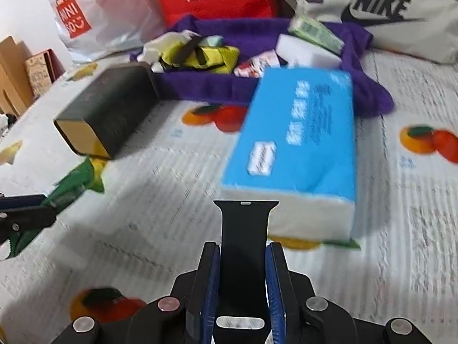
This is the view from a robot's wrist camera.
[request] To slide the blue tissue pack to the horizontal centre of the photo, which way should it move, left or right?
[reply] Left
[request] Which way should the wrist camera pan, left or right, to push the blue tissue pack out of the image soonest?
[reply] Left
